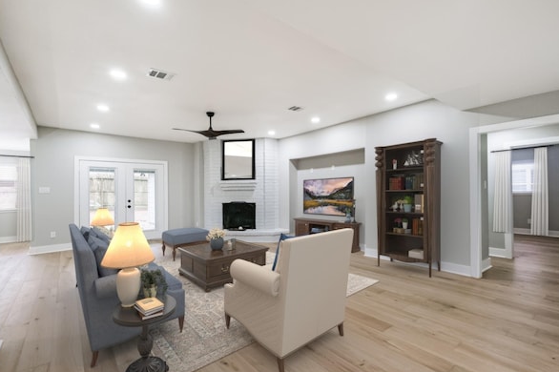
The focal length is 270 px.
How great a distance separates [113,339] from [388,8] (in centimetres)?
320

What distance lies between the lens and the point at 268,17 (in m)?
2.28

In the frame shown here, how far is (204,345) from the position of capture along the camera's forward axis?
7.54 ft

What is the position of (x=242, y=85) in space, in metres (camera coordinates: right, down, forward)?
(-0.50, -1.39, 3.77)

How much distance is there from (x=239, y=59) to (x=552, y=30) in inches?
108

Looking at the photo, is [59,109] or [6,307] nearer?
[6,307]

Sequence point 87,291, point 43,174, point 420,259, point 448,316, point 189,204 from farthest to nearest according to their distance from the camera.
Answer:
point 189,204, point 43,174, point 420,259, point 448,316, point 87,291

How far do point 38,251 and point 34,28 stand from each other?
5.41 metres

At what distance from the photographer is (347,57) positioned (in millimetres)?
2979

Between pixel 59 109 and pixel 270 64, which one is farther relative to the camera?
pixel 59 109

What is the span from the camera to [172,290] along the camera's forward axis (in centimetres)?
249

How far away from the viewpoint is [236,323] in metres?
2.68

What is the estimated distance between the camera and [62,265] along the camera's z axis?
4.93 m

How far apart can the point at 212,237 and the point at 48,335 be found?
6.35ft

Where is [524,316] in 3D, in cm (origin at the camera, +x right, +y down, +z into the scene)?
(255, 135, 280)

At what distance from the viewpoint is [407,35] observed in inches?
86.6

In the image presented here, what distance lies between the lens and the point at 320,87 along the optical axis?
383 centimetres

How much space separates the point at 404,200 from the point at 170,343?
391cm

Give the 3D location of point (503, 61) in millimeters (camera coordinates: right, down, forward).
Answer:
(2186, -1214, 2639)

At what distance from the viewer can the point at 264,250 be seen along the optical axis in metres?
4.08

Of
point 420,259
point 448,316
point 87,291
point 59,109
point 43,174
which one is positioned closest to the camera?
point 87,291

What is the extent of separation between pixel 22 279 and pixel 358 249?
578 centimetres

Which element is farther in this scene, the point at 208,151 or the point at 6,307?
the point at 208,151
